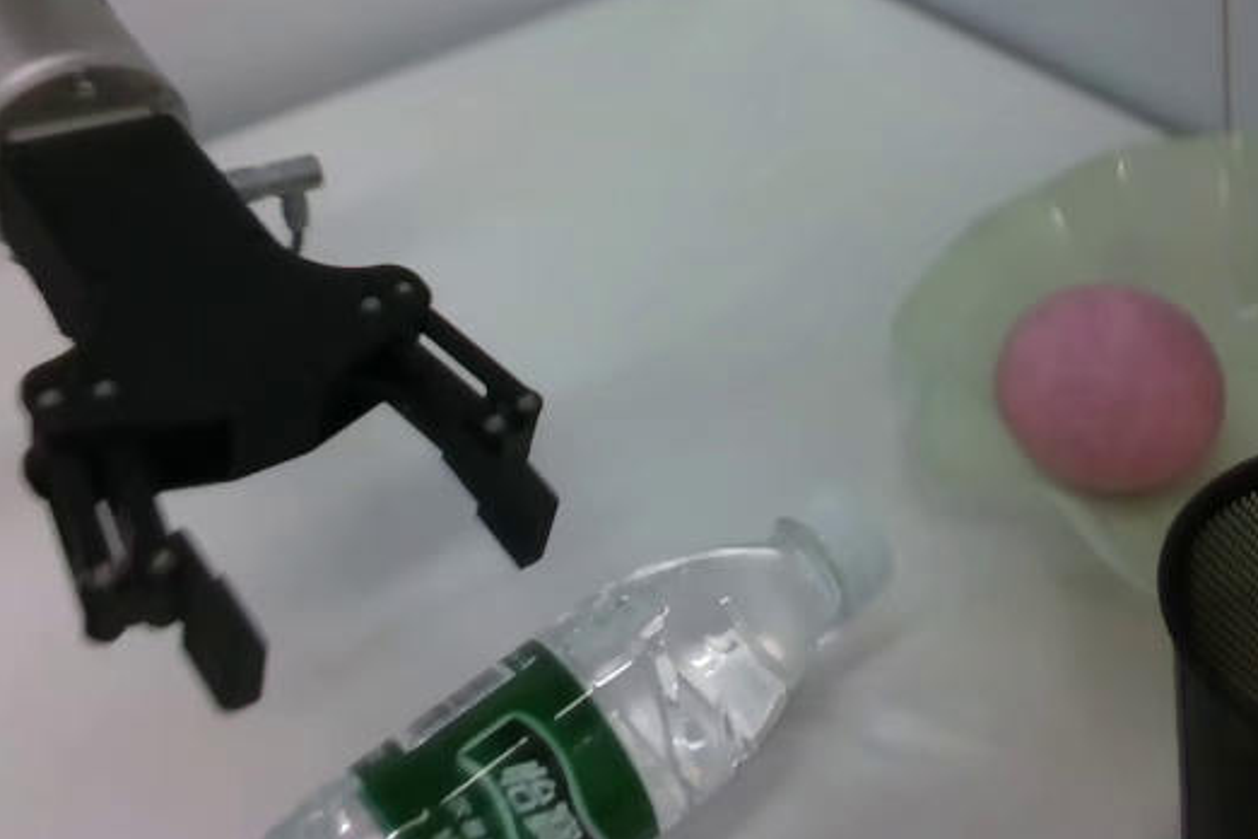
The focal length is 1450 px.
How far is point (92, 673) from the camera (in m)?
0.483
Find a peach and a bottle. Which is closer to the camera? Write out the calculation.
Peach: pixel (1107, 386), depth: about 42.2 cm
Bottle: pixel (584, 702), depth: about 35.7 cm
Comparison: 35.7 < 42.2
Closer to the camera: bottle
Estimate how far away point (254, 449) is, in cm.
32.9
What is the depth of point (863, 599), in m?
0.413
